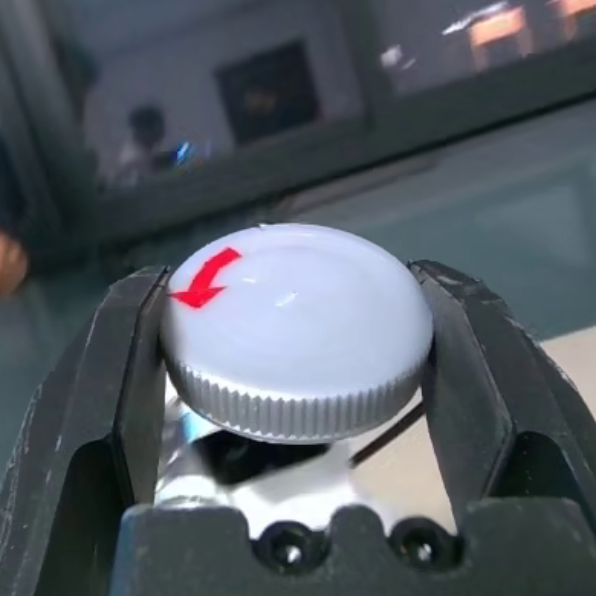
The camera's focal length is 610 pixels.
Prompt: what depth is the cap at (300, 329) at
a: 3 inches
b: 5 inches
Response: b

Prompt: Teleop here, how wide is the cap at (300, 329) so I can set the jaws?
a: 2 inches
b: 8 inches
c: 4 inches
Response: a

